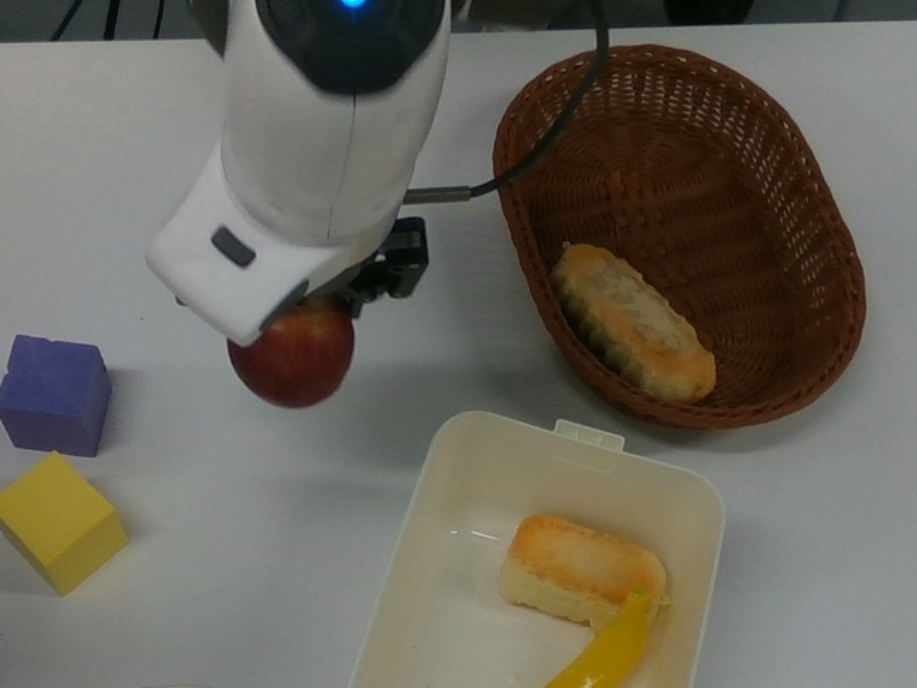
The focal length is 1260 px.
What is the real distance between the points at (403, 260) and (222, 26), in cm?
21.4
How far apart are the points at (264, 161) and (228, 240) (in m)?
0.074
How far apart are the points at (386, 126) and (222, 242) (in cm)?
12.9
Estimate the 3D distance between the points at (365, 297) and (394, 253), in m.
0.053
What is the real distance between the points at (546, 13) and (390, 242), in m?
0.176
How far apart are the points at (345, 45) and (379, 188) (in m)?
0.085
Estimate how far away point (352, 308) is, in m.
0.772
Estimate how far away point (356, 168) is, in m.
0.491
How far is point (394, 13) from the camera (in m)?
0.443
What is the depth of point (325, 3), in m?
0.439
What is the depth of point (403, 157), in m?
0.502
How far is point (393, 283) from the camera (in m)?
0.730
